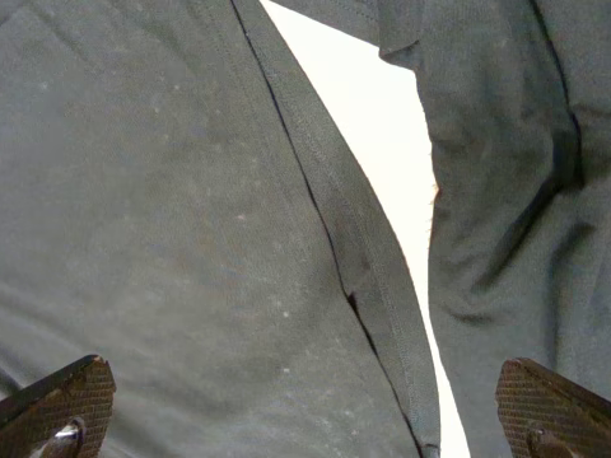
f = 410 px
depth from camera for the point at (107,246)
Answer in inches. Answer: 11.7 in.
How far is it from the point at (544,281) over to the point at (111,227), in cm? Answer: 27.5 cm.
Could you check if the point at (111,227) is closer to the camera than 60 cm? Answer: Yes.
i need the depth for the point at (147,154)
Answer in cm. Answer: 26.3 cm.
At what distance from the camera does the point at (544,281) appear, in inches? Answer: 8.6 in.
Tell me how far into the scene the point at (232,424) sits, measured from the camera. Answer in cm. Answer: 31.9 cm.
